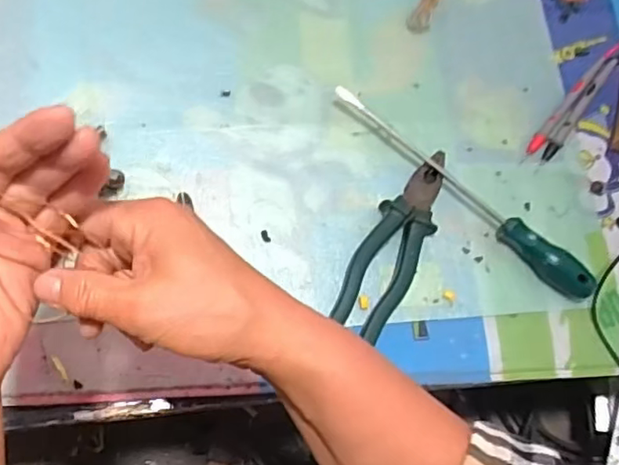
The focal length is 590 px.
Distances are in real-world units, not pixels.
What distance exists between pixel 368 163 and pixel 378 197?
0.119 feet

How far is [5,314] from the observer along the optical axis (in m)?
0.242

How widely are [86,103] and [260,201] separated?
0.630ft

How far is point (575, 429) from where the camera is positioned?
0.846m

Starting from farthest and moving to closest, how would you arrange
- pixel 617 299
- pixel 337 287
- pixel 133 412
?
pixel 617 299 > pixel 337 287 > pixel 133 412

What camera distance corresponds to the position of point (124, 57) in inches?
22.64

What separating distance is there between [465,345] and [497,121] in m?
0.227

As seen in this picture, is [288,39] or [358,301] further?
[288,39]

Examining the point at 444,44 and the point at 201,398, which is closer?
the point at 201,398

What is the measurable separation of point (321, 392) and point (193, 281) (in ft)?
0.251

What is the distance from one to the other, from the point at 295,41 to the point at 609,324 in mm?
403

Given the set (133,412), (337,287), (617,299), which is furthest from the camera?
(617,299)

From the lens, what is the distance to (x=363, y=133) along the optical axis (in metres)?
0.593

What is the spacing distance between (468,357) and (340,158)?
8.44 inches

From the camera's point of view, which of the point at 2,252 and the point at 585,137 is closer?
the point at 2,252

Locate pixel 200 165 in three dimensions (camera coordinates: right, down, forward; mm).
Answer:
(-103, -62, 546)

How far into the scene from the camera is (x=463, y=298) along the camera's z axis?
561 mm

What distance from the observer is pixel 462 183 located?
1.958ft

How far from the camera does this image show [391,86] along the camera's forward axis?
2.032 feet

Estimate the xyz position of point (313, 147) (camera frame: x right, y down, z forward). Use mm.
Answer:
(0, -80, 580)

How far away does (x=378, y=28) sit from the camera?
25.10 inches

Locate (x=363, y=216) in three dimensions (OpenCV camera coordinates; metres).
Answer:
(0.047, -0.014, 0.565)

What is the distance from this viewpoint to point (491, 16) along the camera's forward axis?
2.192 ft
